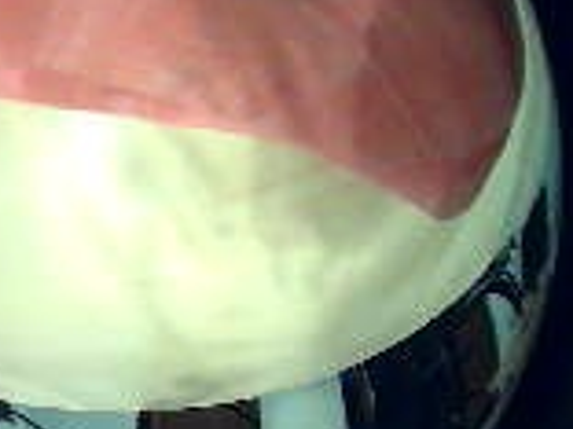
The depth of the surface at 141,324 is 13.0 centimetres.
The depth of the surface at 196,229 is 9.9 centimetres.
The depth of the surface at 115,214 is 8.2 centimetres.
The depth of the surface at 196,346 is 16.0 centimetres.
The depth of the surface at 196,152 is 8.0 centimetres.
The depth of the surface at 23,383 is 17.2 centimetres.
